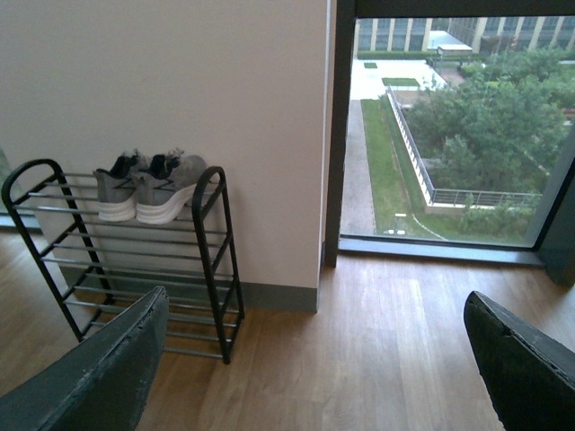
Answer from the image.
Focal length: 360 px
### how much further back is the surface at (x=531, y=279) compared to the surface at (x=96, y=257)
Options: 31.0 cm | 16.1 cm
16.1 cm

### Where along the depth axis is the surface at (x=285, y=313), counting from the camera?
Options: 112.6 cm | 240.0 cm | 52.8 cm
112.6 cm

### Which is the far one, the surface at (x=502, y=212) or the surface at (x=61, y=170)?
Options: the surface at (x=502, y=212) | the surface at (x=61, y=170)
the surface at (x=502, y=212)

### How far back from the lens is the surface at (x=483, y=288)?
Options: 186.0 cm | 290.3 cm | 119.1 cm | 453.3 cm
119.1 cm

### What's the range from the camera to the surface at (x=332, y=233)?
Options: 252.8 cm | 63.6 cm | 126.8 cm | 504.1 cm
126.8 cm

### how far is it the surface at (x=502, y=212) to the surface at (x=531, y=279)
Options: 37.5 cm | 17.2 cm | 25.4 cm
25.4 cm

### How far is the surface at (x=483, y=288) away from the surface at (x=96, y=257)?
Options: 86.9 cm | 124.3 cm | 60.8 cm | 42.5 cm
124.3 cm

